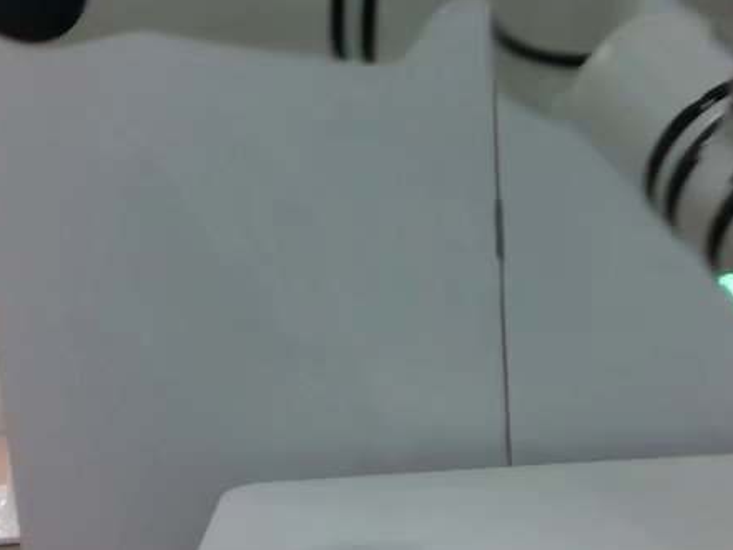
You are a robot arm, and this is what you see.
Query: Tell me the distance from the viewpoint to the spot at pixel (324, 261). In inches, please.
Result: 29.3 in
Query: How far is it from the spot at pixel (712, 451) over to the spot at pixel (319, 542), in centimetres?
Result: 32.6 cm
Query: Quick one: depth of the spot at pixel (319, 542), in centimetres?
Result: 62.7 cm
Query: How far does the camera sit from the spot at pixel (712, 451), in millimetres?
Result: 765 mm
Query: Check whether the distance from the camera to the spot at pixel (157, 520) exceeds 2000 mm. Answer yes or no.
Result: no
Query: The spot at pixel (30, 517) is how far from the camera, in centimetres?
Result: 78.1 cm
